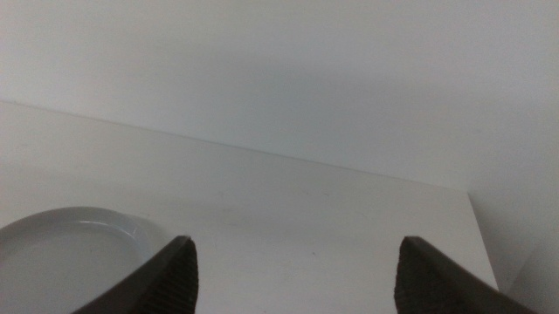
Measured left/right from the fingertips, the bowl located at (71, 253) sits 246 mm left.
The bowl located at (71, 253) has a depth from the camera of 459 mm.
